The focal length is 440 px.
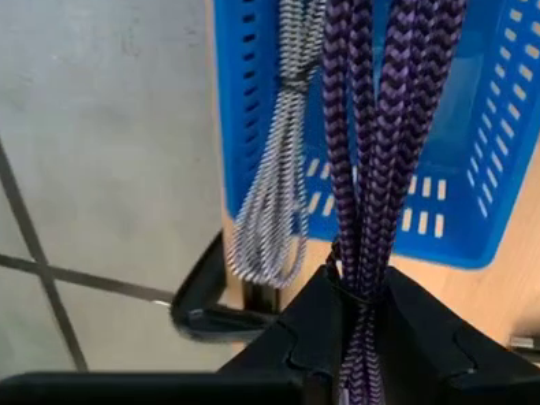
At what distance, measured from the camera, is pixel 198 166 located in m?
1.327

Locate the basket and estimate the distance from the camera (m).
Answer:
(514, 122), 0.148 m

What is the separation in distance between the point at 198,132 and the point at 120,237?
1.841ft

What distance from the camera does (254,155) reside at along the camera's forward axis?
188mm

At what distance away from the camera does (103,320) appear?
1903mm

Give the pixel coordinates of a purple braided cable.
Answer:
(384, 108)

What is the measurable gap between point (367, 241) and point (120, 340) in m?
2.043

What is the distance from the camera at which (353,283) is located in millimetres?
95

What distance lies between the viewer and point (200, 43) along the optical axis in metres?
1.129

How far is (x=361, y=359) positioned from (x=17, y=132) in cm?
164.1

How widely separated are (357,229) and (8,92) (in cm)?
158.5

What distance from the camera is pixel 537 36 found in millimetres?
136

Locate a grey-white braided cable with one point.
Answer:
(279, 149)

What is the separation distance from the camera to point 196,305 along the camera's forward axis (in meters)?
0.287

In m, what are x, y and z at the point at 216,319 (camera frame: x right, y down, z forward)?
(-0.032, 0.073, 0.278)

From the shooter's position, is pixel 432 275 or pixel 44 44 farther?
pixel 44 44

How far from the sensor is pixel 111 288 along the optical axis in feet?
5.796

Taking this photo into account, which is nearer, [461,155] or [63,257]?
[461,155]

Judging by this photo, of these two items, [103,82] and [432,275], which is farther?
[103,82]

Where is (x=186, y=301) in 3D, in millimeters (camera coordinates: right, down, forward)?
(-53, 64, 292)
